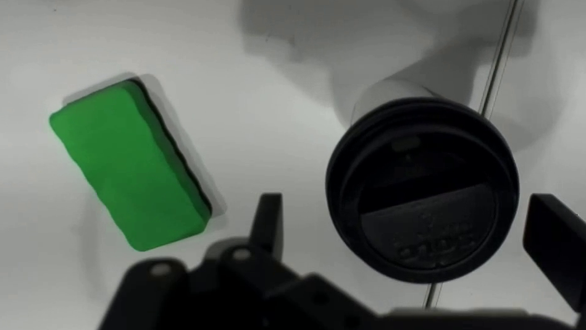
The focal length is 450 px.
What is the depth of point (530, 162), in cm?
28.7
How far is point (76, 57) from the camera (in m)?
0.27
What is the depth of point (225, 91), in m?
0.27
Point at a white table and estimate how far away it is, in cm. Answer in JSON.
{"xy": [264, 139], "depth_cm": 28.5}
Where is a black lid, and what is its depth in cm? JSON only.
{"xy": [422, 227], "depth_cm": 17.9}
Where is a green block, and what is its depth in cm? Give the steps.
Position in the image: (131, 167)
Endpoints: (89, 94), (175, 241)
Size in pixels = √((175 − 89)² + (241 − 94)²) = 170 px
True size ≈ 10.4 cm
Distance from the camera = focal length × true size ÷ size in pixels = 450 × 10.4 ÷ 170 = 27.5 cm
